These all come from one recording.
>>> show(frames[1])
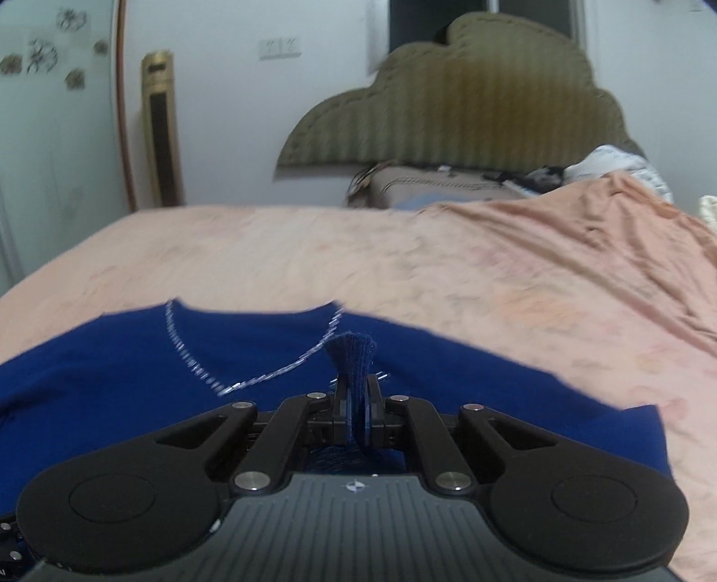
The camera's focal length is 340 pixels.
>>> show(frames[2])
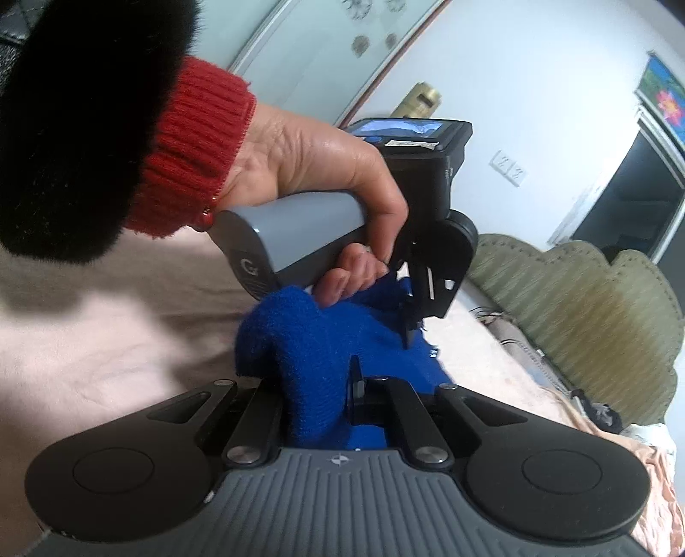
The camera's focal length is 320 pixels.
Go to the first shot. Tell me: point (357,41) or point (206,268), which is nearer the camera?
Point (206,268).
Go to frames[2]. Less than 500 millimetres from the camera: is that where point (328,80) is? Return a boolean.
False
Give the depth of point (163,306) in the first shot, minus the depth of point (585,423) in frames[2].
-195 millimetres.
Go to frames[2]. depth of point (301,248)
138 millimetres.
